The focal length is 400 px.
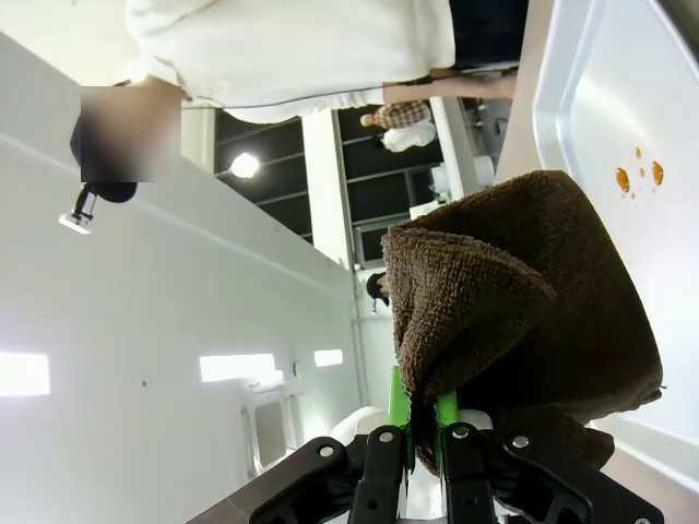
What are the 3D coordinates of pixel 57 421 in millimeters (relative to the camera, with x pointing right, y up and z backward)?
(-1264, -653, -1349)

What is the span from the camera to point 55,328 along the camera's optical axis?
146.1 centimetres

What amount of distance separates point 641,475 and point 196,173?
9.855ft

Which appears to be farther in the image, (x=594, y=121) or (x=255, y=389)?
(x=255, y=389)

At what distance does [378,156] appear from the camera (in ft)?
20.683

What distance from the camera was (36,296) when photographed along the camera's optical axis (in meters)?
1.382

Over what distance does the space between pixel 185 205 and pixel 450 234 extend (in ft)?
9.033

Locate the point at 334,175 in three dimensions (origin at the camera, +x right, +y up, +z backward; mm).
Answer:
(-140, 1546, -6104)

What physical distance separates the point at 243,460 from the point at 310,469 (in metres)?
2.987

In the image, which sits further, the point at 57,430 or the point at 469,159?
the point at 469,159

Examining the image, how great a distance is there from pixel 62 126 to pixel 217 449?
2195 millimetres

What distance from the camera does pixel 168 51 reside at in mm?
562

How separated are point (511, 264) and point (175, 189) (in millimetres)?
2731

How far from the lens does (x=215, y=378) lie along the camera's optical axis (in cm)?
258.6

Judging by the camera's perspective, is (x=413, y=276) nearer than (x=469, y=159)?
Yes

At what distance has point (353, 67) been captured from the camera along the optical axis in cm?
60.5

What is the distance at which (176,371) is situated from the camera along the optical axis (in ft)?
7.298

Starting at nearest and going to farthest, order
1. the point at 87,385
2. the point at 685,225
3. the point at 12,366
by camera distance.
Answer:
the point at 685,225, the point at 12,366, the point at 87,385

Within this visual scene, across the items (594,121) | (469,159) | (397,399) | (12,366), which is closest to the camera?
(397,399)

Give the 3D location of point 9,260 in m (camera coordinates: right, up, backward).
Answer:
(-1.411, 0.058, -1.255)

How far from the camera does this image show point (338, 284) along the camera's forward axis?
5.548m

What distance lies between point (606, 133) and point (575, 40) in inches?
3.43

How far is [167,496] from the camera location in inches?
73.83
